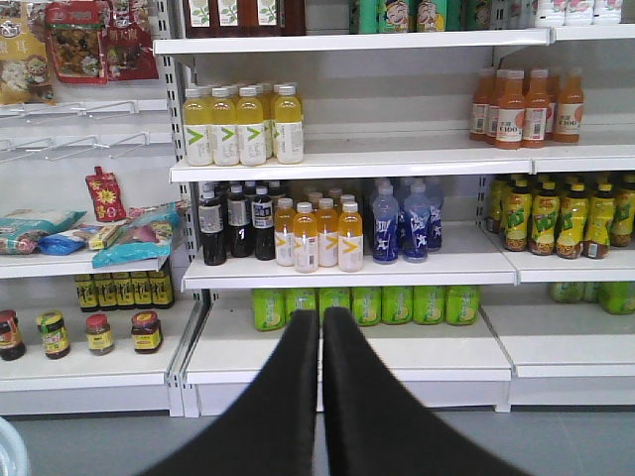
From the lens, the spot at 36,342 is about 151.3 centimeters away.
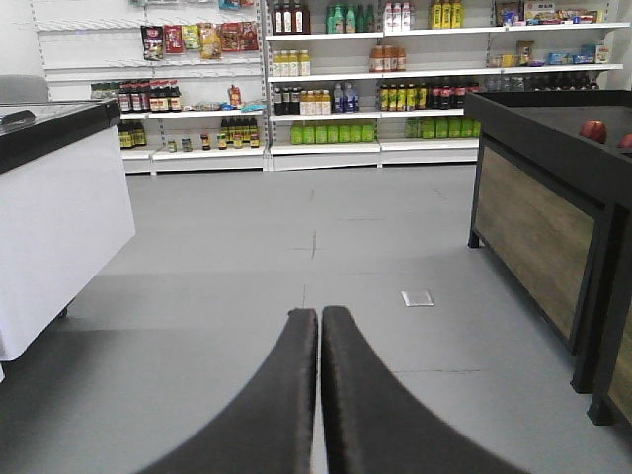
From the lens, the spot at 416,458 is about 6.1 centimeters away.
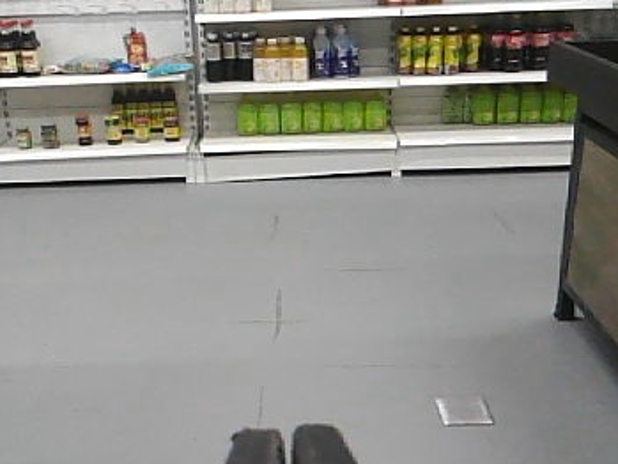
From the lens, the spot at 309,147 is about 397.3 centimeters away.
